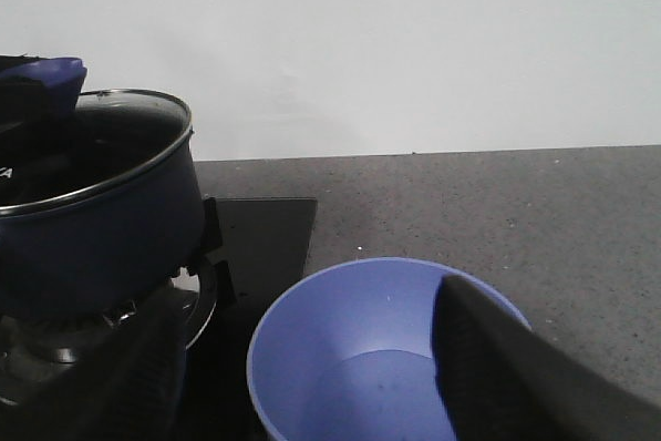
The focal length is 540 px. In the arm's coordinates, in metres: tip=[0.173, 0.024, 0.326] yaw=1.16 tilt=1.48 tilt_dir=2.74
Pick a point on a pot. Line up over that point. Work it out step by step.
Pot: pixel (79, 208)
Where the gripper would land: below the picture
Gap right in the picture ≈ -0.134 m
Gap up in the picture ≈ 0.174 m
Picture right, in the arm's axes = (cos(yaw), sin(yaw)) = (cos(1.16), sin(1.16)) = (0.399, 0.917)
Picture up, in the arm's axes = (-sin(yaw), cos(yaw)) = (-0.917, 0.399)
Move = gap right * picture right + gap up * picture up = -0.134 * (0.399, 0.917) + 0.174 * (-0.917, 0.399) = (-0.213, -0.053) m
Goal = tip + move = (0.173, 0.024) + (-0.213, -0.053) = (-0.040, -0.029) m
Distance to move = sqrt((-0.213)^2 + (-0.053)^2) = 0.219 m
Lined up before moving (within 0.02 m)? 0.219 >= 0.02, so no
